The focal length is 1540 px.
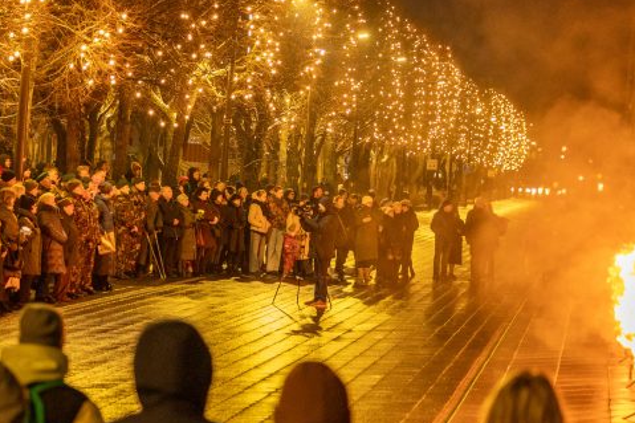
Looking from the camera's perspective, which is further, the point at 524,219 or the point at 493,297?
the point at 524,219

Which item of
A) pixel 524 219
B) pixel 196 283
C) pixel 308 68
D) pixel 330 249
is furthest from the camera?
pixel 524 219

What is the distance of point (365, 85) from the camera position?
6994 centimetres

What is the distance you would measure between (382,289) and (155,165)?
2659cm

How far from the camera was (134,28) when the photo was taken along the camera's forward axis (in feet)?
110

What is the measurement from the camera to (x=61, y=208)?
23.4m

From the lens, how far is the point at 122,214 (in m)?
27.6

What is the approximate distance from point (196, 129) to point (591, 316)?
1793 inches

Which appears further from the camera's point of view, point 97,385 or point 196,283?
point 196,283

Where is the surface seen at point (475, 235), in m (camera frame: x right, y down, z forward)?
(3.26, 0.49, 31.86)

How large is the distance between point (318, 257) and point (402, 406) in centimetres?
926

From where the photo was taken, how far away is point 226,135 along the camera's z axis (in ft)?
128

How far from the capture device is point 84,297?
24924 millimetres

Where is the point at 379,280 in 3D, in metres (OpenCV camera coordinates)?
(1.32, 1.46, 32.70)

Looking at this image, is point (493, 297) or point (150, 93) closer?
point (493, 297)

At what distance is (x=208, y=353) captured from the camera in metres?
5.06

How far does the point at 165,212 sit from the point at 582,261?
11821 mm

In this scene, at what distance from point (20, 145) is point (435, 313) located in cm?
741

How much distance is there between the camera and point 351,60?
67334 mm

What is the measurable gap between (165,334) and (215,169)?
3412 centimetres

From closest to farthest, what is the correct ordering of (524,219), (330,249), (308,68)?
(330,249)
(308,68)
(524,219)

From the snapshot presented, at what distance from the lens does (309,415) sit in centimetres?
447

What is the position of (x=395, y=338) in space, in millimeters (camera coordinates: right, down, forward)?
(1078, 1754, 21240)
